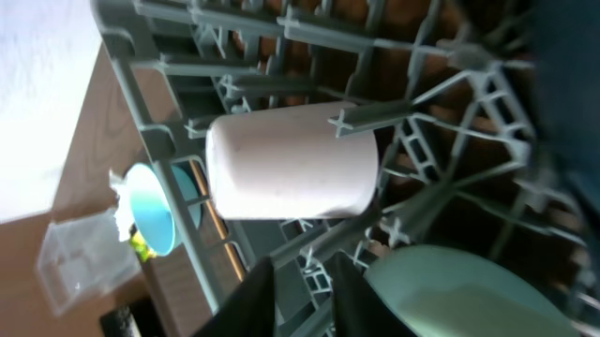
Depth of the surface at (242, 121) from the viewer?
Roughly 15.2 cm.
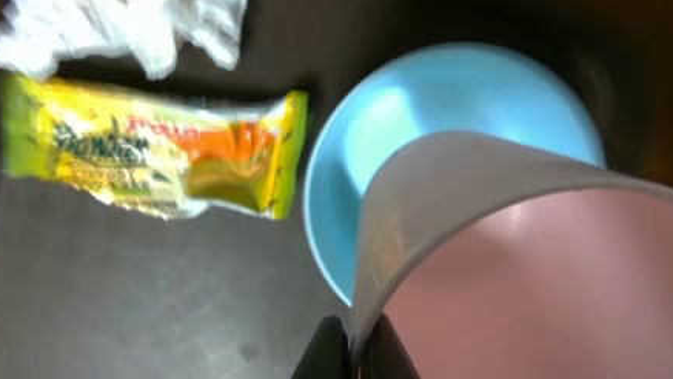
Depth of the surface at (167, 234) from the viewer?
Roughly 24.8 cm.
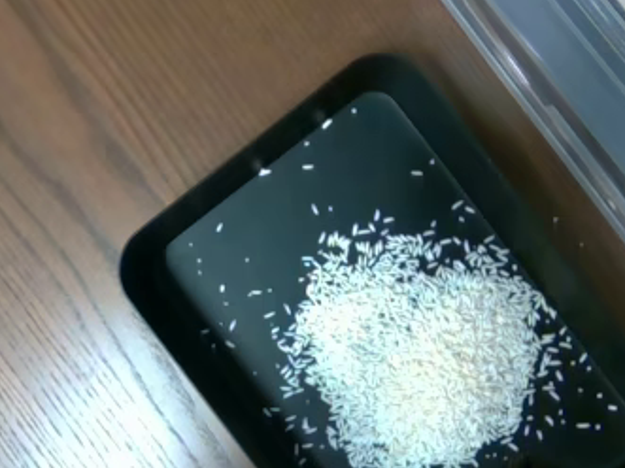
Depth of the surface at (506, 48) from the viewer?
Roughly 35.4 cm.
